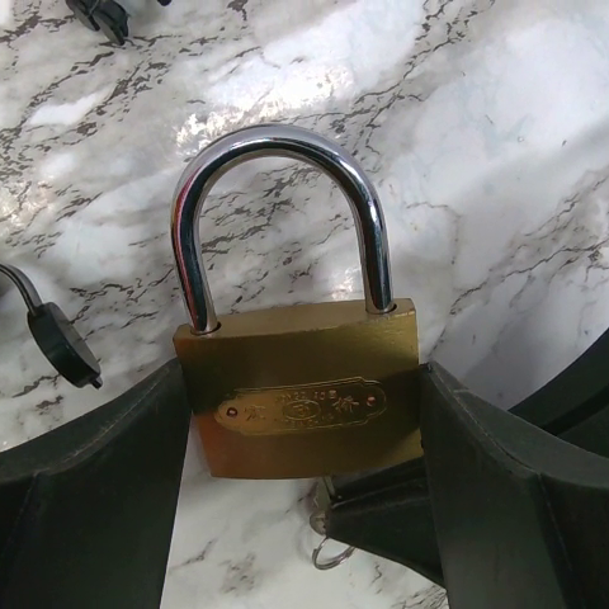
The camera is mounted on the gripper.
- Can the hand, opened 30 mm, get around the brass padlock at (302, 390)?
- no
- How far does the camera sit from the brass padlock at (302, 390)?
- Roughly 137 mm.
